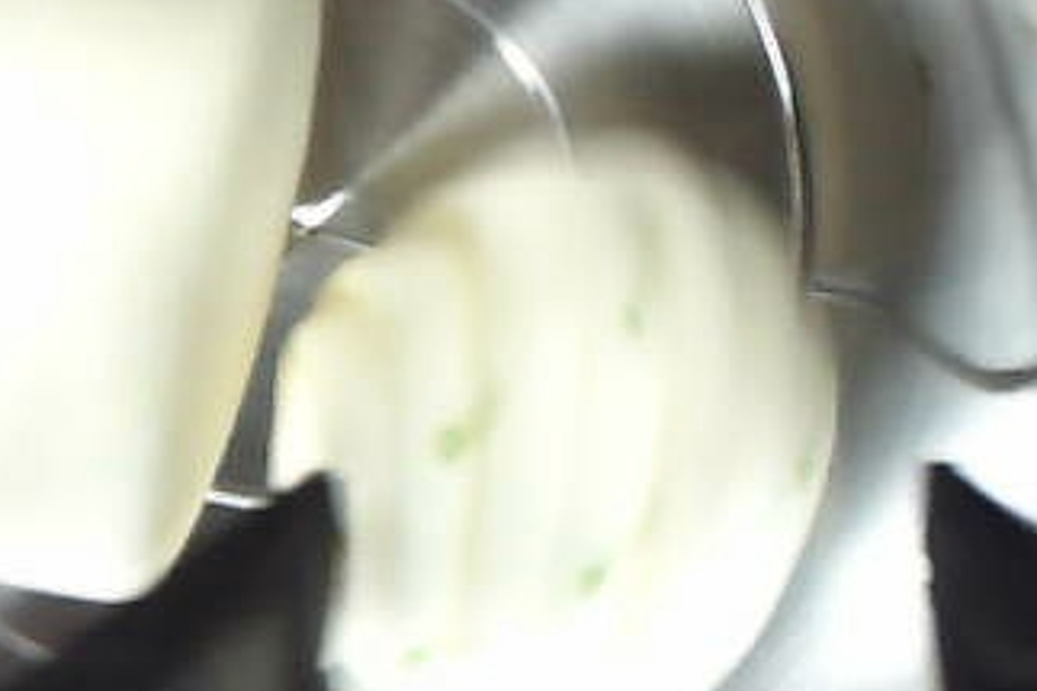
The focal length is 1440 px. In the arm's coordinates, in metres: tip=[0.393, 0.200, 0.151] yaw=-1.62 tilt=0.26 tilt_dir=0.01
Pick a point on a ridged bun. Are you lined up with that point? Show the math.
Ridged bun: pixel (573, 448)
Where the gripper would land: (637, 517)
Gap right in the image ≈ -0.005 m
Gap up in the image ≈ 0.006 m
Image right, in the arm's axes = (cos(yaw), sin(yaw)) = (cos(-1.62), sin(-1.62)) = (-0.049, -0.999)
Image up, in the arm's axes = (-sin(yaw), cos(yaw)) = (0.999, -0.049)
Move = gap right × image right + gap up × image up = -0.005 × (-0.049, -0.999) + 0.006 × (0.999, -0.049) = (0.006, 0.005) m
Target = tip + move = (0.393, 0.200) + (0.006, 0.005) = (0.399, 0.205) m
Length of the move = √(0.006² + 0.005²) = 0.008 m
Lined up (within 0.02 m)? 0.008 < 0.02, so yes
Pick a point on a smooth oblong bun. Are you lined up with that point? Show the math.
Smooth oblong bun: pixel (4, 255)
Where the gripper would land: (637, 517)
Gap right in the image ≈ -0.048 m
Gap up in the image ≈ 0.024 m
Image right, in the arm's axes = (cos(yaw), sin(yaw)) = (cos(-1.62), sin(-1.62)) = (-0.049, -0.999)
Image up, in the arm's axes = (-sin(yaw), cos(yaw)) = (0.999, -0.049)
Move = gap right × image right + gap up × image up = -0.048 × (-0.049, -0.999) + 0.024 × (0.999, -0.049) = (0.026, 0.047) m
Target = tip + move = (0.393, 0.200) + (0.026, 0.047) = (0.419, 0.247) m
Length of the move = √(0.026² + 0.047²) = 0.054 m
Lined up (within 0.02 m)? 0.054 ≥ 0.02, so no
